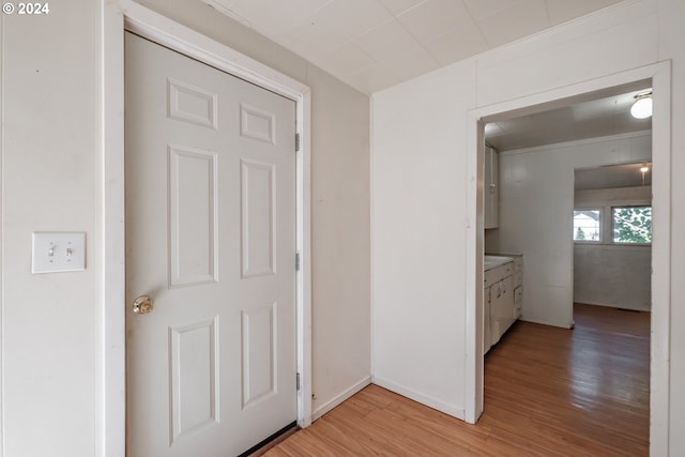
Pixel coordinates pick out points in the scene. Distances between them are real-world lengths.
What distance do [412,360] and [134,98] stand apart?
7.75 ft

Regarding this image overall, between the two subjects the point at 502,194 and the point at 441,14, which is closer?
the point at 441,14

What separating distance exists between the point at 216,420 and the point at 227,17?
82.7 inches

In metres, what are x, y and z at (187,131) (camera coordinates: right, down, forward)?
(-0.75, -0.47, 1.41)

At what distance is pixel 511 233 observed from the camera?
14.3 ft

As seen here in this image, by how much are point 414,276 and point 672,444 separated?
147 centimetres

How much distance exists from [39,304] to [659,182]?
8.69 feet

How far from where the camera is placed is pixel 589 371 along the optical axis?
2.64 m

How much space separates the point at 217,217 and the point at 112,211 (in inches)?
17.7

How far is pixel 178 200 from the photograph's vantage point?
54.5 inches

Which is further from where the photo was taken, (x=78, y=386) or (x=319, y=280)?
(x=319, y=280)

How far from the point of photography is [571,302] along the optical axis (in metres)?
3.82

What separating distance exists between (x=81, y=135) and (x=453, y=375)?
245 centimetres

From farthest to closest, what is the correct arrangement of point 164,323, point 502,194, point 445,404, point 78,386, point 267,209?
point 502,194 > point 445,404 > point 267,209 > point 164,323 > point 78,386

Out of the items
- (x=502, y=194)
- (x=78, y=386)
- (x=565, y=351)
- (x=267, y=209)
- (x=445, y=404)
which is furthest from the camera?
(x=502, y=194)

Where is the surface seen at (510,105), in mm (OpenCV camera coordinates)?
(1052, -773, 1828)

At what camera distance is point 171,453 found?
1.35 m

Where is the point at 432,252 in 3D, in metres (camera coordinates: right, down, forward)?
(0.67, 0.17, 2.16)

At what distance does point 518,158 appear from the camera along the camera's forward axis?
430 centimetres

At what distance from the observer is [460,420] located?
78.6 inches

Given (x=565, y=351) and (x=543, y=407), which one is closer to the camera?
(x=543, y=407)

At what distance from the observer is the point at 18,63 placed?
38.8 inches

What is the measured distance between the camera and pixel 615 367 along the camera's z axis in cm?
272
